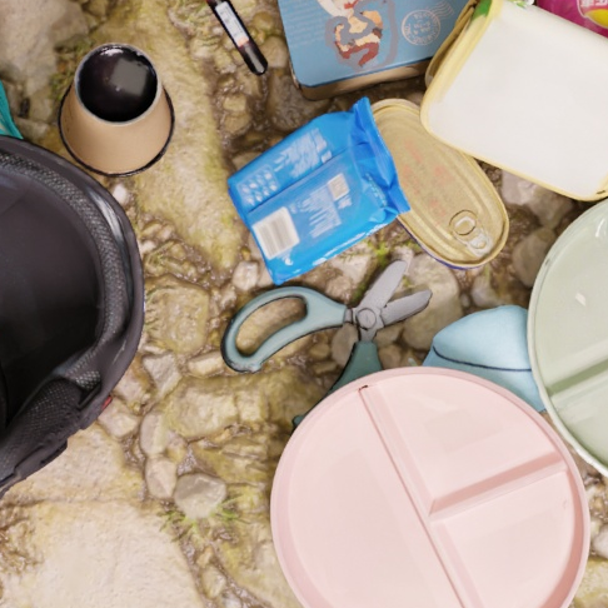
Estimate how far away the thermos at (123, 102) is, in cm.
87.0
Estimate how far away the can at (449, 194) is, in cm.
88.5
